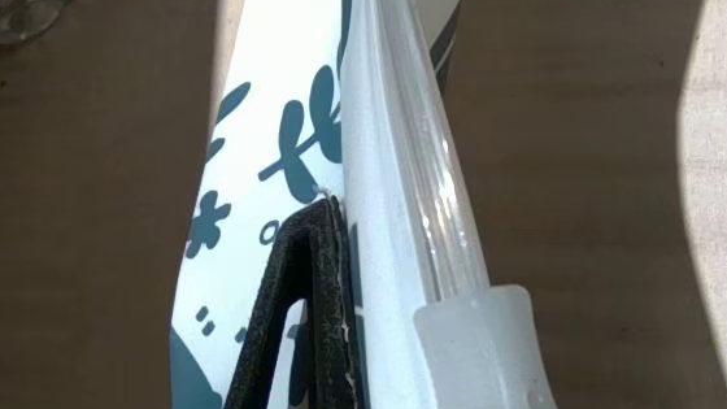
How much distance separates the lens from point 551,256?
0.182m

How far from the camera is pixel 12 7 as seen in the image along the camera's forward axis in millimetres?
281

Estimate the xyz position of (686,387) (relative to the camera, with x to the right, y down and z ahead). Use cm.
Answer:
(6.0, 3.4, 16.2)

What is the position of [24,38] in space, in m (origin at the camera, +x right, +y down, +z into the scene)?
(-0.125, -0.061, 0.299)

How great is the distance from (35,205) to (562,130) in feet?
0.586

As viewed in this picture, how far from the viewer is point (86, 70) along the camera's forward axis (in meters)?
0.281

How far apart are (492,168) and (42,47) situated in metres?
0.185

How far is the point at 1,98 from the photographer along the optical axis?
11.94 inches

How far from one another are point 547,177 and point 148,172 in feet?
0.405

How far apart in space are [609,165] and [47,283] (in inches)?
6.97

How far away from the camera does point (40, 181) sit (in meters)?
0.278

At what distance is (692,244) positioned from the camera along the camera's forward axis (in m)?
0.169

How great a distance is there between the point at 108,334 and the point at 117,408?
2.3 centimetres

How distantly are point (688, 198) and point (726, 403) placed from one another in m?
0.040

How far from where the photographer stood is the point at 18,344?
26.2 centimetres

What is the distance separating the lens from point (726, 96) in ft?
0.572

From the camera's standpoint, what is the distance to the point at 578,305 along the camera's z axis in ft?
0.578

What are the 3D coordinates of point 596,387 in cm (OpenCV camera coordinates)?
(4.5, 3.6, 17.0)
